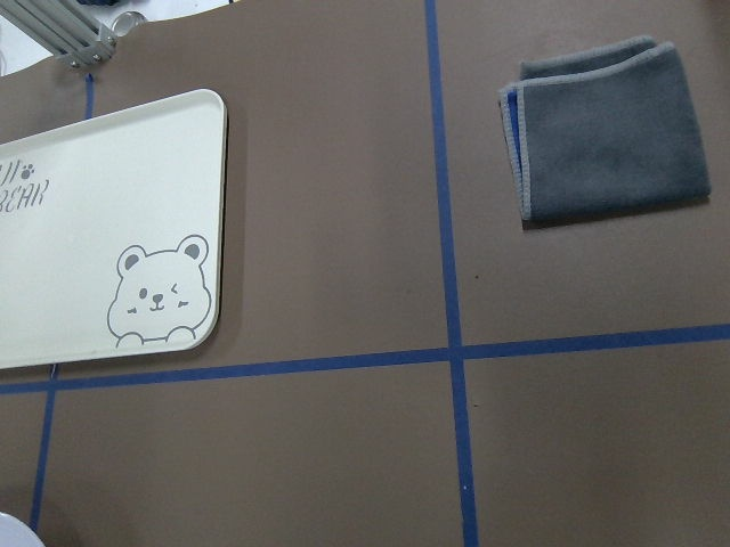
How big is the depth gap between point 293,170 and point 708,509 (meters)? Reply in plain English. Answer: Point 293,170 is more remote from the camera than point 708,509 by 0.167 m.
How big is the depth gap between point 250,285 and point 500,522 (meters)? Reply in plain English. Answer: Point 250,285 is more remote from the camera than point 500,522 by 0.114 m.
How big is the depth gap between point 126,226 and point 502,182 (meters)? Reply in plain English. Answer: Point 126,226 is more remote from the camera than point 502,182 by 0.115 m.
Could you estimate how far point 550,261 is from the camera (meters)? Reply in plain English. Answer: Looking through the camera, point 550,261 is about 0.389 m away.
